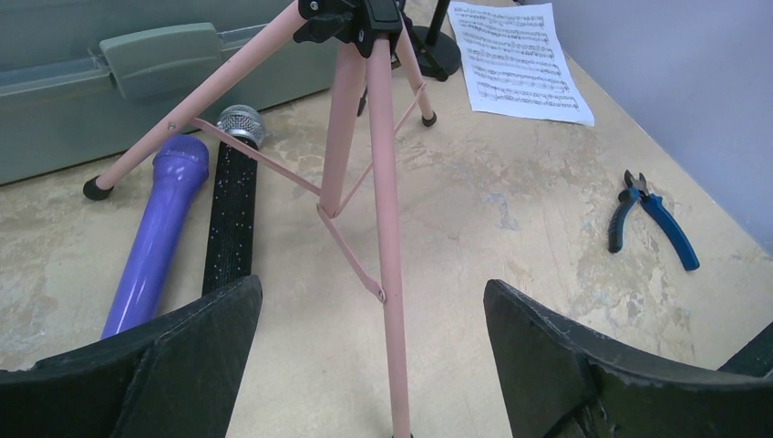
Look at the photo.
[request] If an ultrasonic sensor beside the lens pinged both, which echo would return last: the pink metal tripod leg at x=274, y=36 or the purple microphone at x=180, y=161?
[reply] The purple microphone
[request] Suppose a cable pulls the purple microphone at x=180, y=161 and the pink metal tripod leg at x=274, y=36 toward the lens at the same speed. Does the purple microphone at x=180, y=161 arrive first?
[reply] No
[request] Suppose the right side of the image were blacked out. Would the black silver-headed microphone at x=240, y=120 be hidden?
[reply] No
